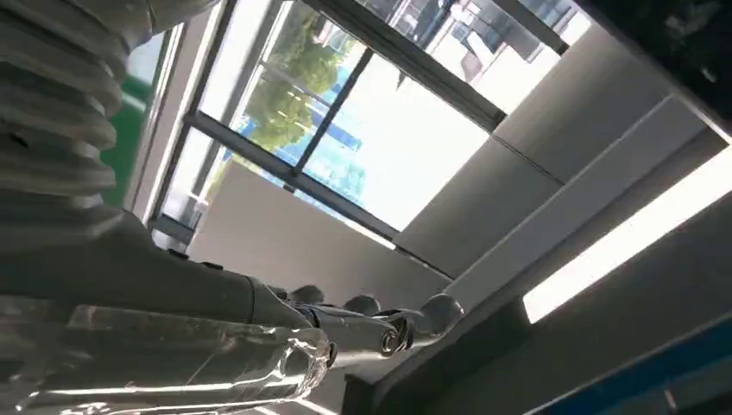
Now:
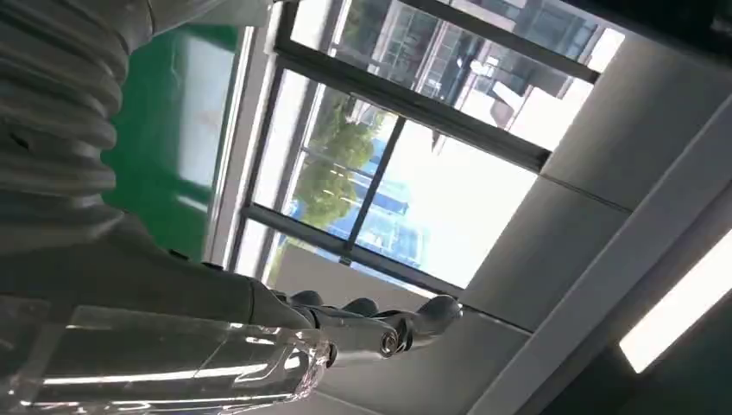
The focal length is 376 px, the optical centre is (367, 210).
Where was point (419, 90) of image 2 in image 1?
[393, 23]
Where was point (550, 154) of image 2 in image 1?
[505, 117]
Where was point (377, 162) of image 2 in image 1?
[337, 92]
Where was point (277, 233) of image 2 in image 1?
[222, 148]
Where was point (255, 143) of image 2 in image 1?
[209, 45]
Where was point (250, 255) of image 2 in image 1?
[191, 166]
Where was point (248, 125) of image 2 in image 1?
[202, 23]
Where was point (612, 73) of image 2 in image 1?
[578, 50]
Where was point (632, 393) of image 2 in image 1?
[521, 342]
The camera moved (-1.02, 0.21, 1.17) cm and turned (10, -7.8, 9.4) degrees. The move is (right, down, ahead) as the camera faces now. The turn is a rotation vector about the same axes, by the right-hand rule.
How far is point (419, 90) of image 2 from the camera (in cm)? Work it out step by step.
Match in image 1: (393, 23)
Lens distortion: small
With the camera's turn undone = (393, 23) rotated by (-10, 7.8, -9.4) degrees = (417, 91)
Disparity in x = 417 − 419 = -2 px, too small to triangulate
Depth by eye ≈ 288.8 cm
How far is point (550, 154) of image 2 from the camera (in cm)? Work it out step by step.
Match in image 1: (505, 117)
Lens distortion: small
With the camera's turn undone = (505, 117) rotated by (-10, 7.8, -9.4) degrees = (548, 155)
Disparity in x = 548 − 550 = -2 px, too small to triangulate
Depth by eye ≈ 282.7 cm
